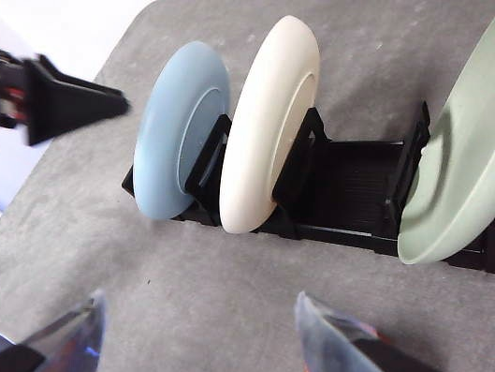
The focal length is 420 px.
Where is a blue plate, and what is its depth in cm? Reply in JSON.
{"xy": [188, 100], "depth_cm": 39.9}
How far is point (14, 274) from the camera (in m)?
0.722
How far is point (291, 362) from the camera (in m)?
0.377
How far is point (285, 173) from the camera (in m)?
0.396
